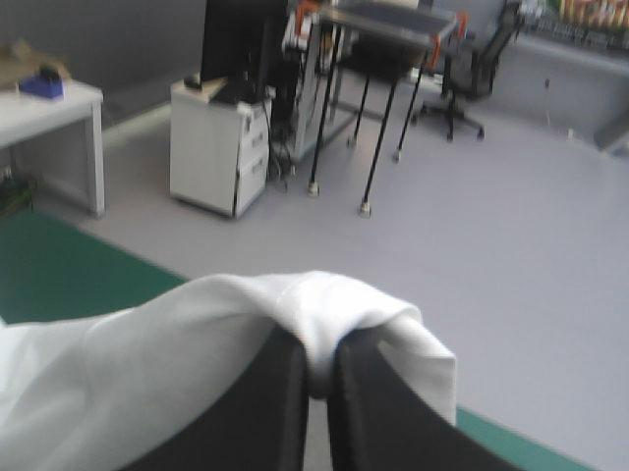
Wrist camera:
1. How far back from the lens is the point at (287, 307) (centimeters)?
10.4
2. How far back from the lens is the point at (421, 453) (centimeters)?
6.3
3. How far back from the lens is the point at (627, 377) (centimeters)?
191.7
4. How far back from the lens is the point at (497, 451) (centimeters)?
74.0
